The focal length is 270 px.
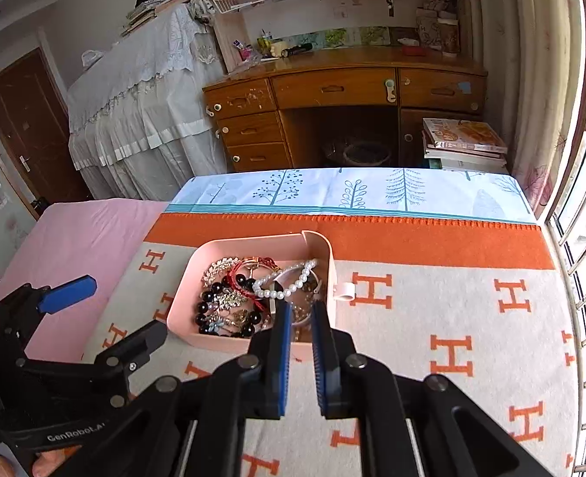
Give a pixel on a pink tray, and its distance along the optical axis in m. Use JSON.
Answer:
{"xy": [179, 298], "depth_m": 0.282}

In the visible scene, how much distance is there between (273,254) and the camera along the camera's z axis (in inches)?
12.90

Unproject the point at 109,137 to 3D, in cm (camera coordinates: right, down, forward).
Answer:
(-114.1, -62.5, 127.6)

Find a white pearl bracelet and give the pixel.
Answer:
(287, 281)

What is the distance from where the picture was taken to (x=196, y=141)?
47.36 inches

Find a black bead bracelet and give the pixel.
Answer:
(211, 310)

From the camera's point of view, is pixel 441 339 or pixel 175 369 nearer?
pixel 441 339

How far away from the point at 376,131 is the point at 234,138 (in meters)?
0.714

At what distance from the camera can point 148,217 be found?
28.52 inches

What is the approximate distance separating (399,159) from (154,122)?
3.874 feet

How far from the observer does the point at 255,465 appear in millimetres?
178

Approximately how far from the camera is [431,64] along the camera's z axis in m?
0.674

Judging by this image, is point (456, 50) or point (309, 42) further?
point (309, 42)

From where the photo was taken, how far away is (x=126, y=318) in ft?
1.087

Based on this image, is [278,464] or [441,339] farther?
[441,339]

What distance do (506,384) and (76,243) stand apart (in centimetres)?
120.7

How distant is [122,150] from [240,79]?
86.9cm

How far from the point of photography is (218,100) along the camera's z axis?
1.046 m

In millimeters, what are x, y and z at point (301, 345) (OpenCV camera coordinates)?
(6, 89, 210)

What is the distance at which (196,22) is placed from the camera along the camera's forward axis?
3.038 ft
